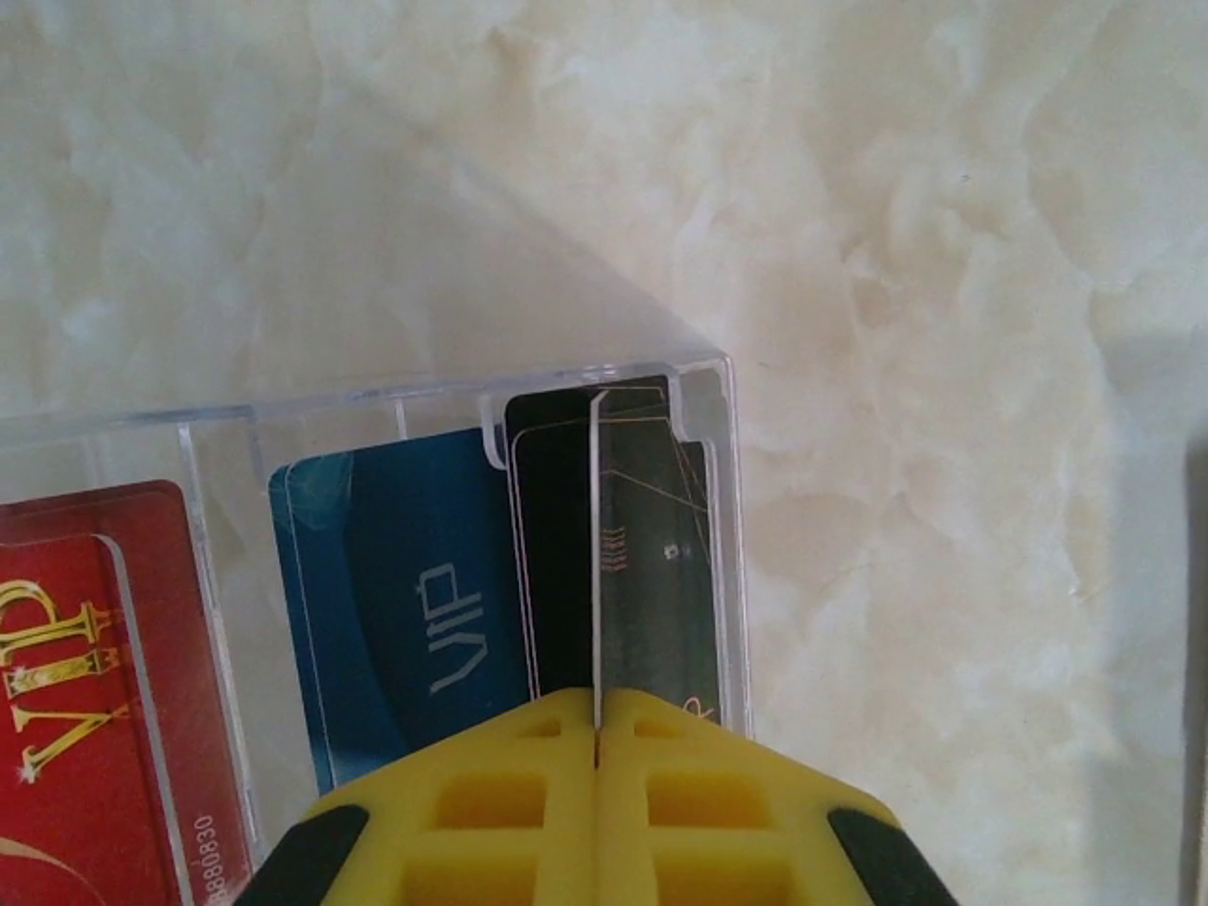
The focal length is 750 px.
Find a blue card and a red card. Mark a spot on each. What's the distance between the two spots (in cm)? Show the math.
Blue card: pixel (397, 529), depth ≈ 11.3 cm
Red card: pixel (95, 831), depth ≈ 11.0 cm
Difference in the image plane ≈ 6.3 cm
Depth difference = 11.3 - 11.0 = 0.3 cm
Straight-line distance = sqrt(difference in the image plane^2 + depth difference^2) = sqrt(6.3^2 + 0.3^2) = 6.3 cm
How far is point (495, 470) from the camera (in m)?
0.12
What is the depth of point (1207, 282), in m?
0.13
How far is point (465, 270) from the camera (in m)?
0.17
